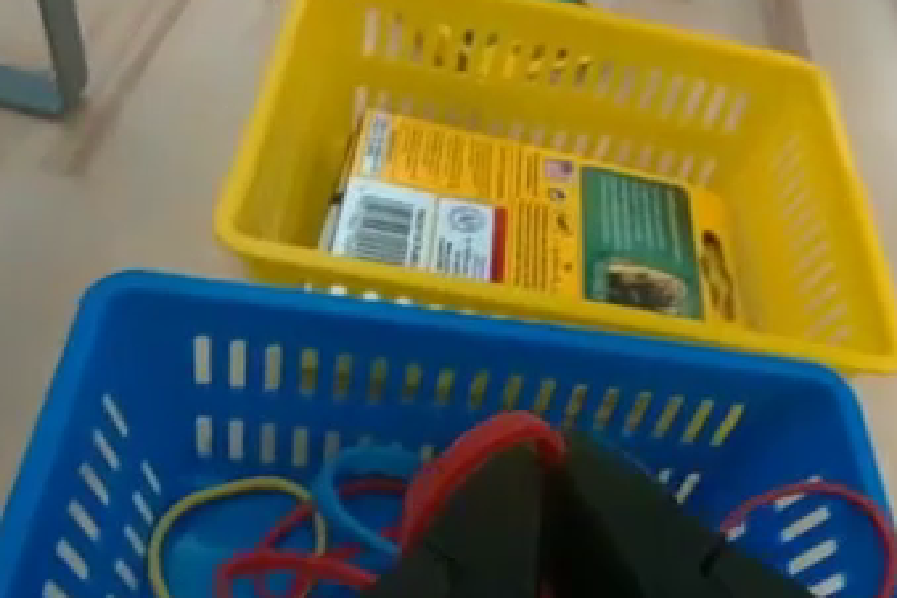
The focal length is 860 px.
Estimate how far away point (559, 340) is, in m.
0.17
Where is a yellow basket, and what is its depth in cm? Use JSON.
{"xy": [681, 104], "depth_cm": 26.0}
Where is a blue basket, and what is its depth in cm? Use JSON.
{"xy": [228, 379], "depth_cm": 17.4}
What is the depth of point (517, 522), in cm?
7.9
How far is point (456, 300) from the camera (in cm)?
17.6
